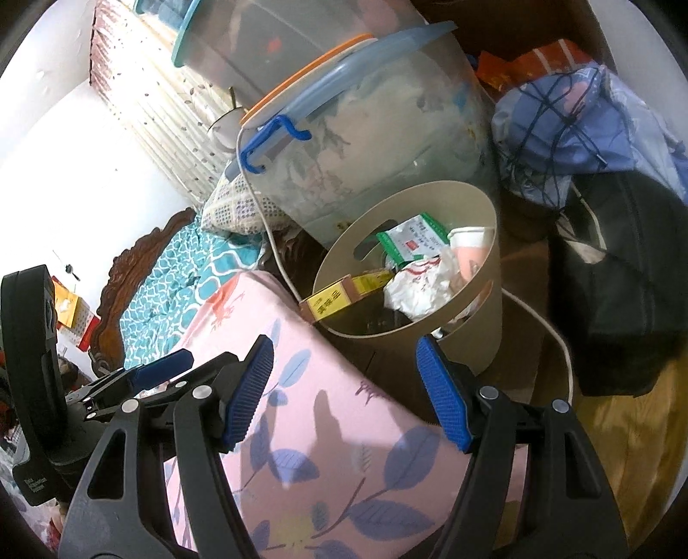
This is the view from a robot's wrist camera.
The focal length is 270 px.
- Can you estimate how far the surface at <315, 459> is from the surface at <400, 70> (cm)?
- 37.0 cm
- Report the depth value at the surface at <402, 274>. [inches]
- 9.5 in
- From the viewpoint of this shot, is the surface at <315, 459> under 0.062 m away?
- No
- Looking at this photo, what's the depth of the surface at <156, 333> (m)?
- 1.048 m
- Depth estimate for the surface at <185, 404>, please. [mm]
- 65 mm
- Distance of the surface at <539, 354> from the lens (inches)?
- 10.7 in
